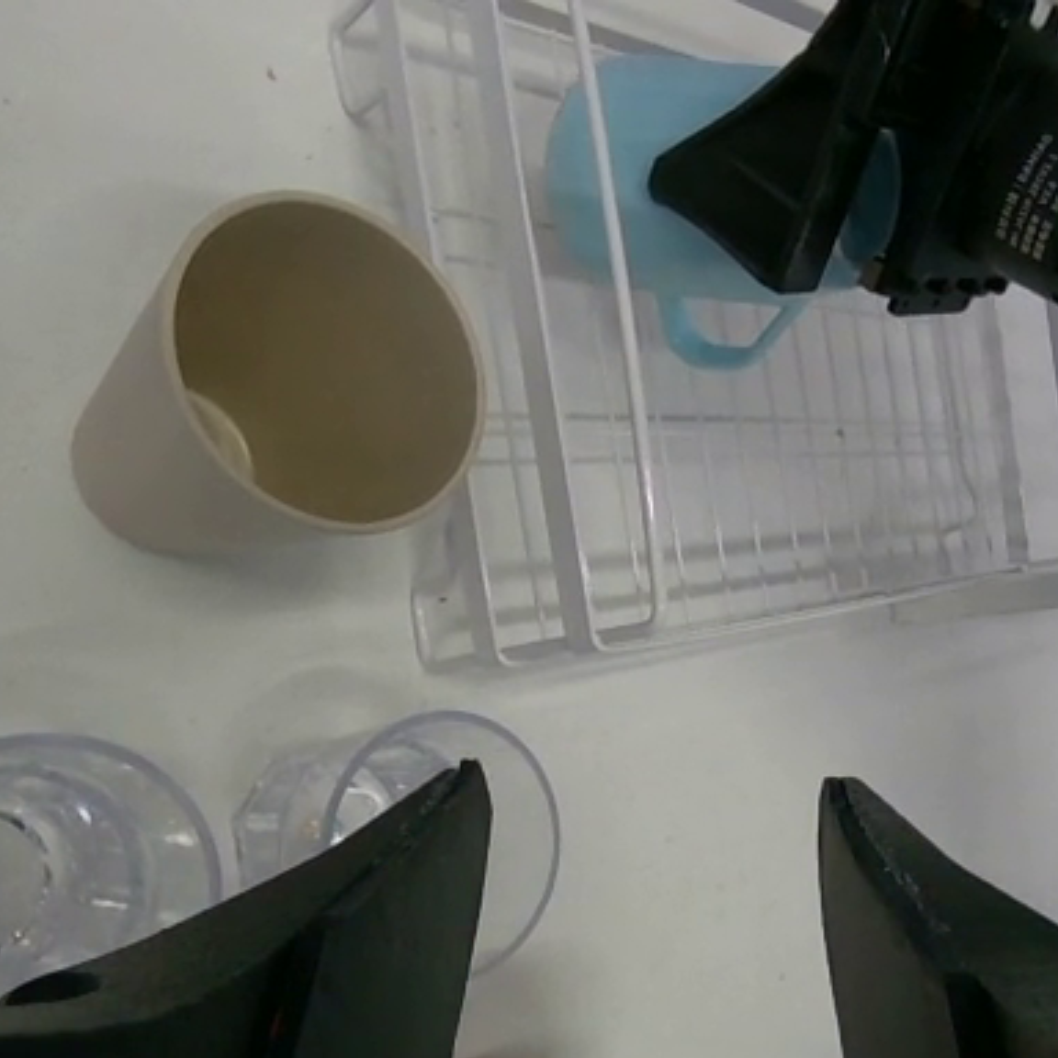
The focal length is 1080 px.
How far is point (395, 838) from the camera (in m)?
0.114
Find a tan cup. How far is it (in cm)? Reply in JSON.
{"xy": [290, 398], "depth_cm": 35.2}
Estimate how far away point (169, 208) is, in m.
0.371
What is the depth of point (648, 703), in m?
0.511
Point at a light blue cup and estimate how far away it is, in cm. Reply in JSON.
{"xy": [657, 97], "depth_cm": 35.4}
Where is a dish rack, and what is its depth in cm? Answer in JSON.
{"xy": [927, 467], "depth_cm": 68.8}
